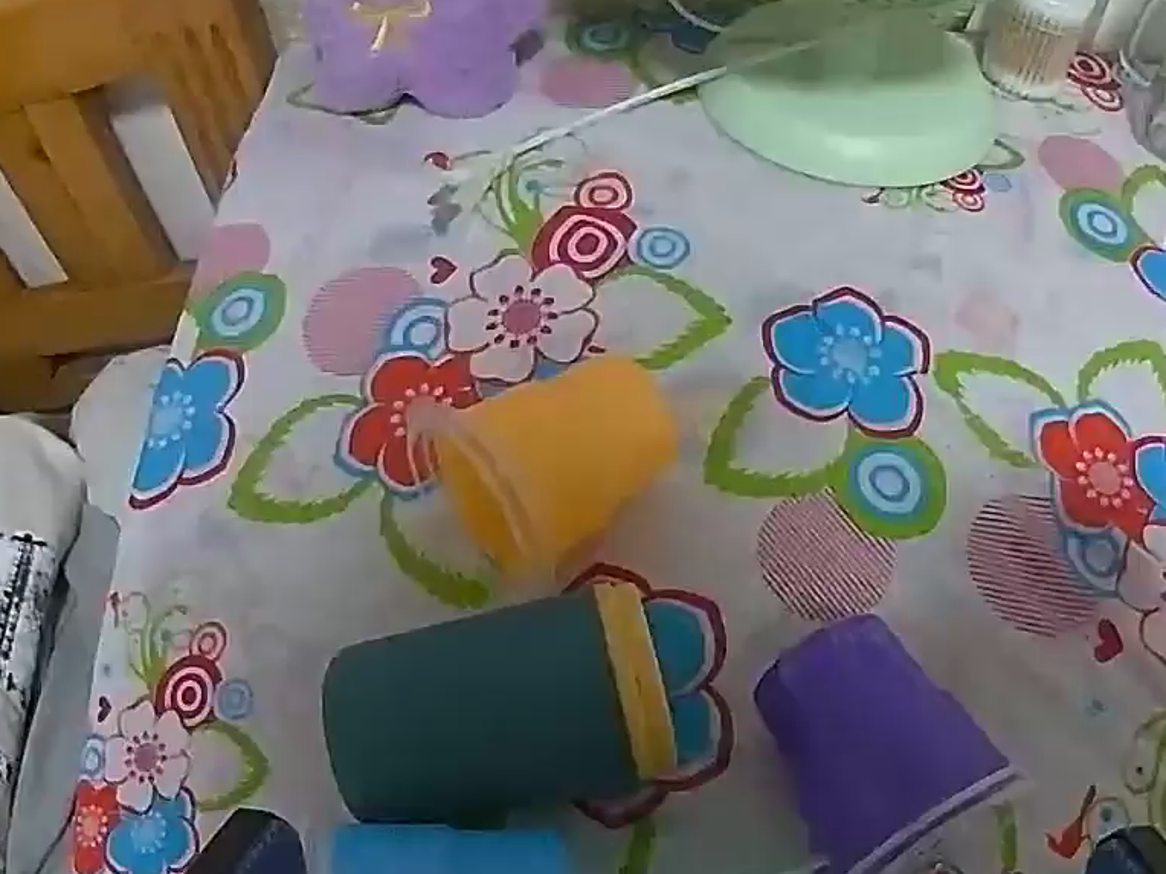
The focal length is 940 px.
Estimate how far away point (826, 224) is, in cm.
45.7
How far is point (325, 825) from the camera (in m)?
0.318
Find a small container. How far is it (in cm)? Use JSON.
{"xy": [1035, 32], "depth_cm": 48.0}
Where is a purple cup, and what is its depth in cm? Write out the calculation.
Pixel: (876, 743)
Endpoints: (796, 786), (942, 688)
Size in pixels = √((942 − 796)² + (786 − 688)²) = 176 px
True size ≈ 5.6 cm
Depth = focal length × true size ÷ size in pixels = 940 × 5.6 ÷ 176 = 29.9 cm
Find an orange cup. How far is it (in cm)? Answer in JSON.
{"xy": [562, 462], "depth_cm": 32.4}
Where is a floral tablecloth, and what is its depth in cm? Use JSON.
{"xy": [986, 247], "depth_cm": 45.6}
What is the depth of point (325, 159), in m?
0.473
